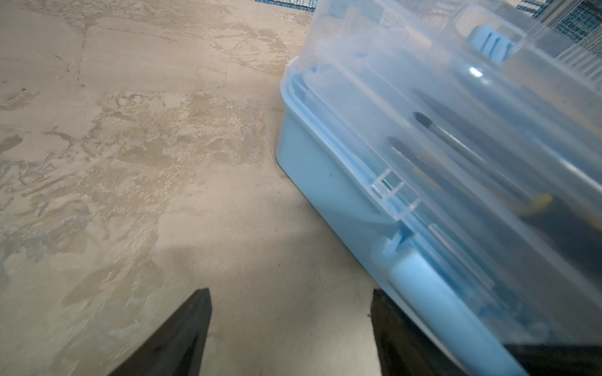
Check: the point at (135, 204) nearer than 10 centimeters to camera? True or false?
false

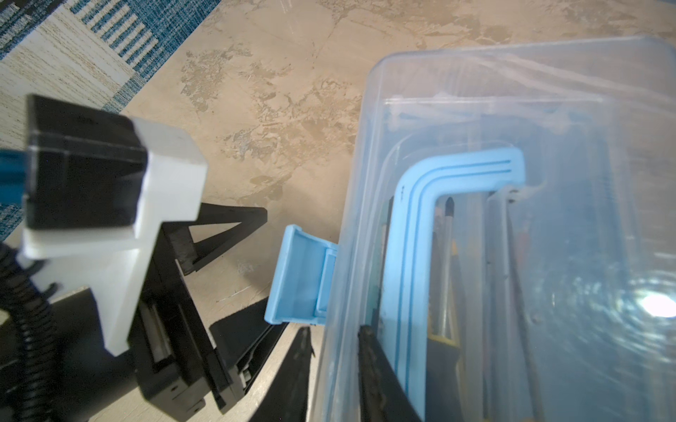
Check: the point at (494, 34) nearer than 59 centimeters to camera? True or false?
true

